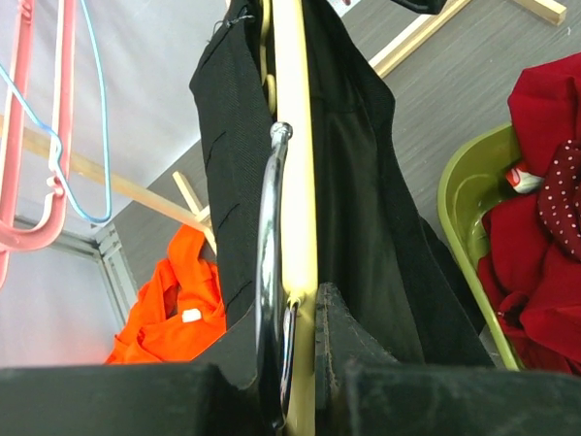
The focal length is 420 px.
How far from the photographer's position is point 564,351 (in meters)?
0.336

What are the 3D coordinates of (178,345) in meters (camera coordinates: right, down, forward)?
(-0.164, 0.188, 0.623)

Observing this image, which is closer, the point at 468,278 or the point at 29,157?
the point at 468,278

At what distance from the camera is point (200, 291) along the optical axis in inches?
25.58

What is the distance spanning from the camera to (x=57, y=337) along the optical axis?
0.675 metres

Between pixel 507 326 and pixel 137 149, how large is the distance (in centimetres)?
66.0

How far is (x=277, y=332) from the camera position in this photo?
0.093 meters

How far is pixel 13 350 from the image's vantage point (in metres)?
0.598

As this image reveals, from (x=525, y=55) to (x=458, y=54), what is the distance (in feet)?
0.301

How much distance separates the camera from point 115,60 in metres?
0.640

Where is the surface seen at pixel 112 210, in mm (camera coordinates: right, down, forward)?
(-351, -15, 842)

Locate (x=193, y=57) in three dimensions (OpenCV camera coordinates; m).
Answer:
(-0.160, -0.265, 0.698)

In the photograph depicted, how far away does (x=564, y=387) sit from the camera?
3.2 cm

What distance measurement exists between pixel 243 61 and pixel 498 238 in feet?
1.144

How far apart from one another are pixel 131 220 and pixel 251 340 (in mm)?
795

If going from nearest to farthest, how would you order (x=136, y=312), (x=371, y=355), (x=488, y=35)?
(x=371, y=355) < (x=488, y=35) < (x=136, y=312)

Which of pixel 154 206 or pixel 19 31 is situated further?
pixel 154 206

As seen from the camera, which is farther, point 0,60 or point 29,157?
point 29,157

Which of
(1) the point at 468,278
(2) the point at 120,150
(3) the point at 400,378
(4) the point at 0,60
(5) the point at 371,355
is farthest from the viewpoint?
(2) the point at 120,150

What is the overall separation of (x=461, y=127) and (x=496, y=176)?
0.499ft

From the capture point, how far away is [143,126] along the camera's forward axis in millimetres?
743

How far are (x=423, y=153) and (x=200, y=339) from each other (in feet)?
1.382

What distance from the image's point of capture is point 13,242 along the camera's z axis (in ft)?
0.976
